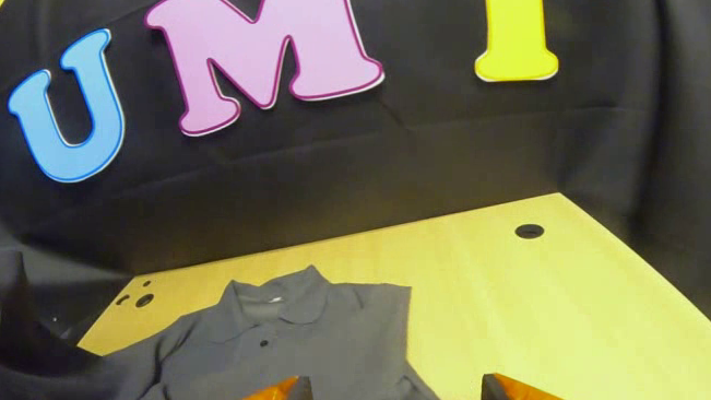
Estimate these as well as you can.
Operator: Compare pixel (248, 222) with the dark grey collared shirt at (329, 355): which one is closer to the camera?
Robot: The dark grey collared shirt at (329, 355)
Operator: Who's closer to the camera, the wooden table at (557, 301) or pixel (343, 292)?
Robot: The wooden table at (557, 301)
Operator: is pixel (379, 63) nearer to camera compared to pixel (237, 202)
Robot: Yes
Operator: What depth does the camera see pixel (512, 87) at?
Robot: 540mm
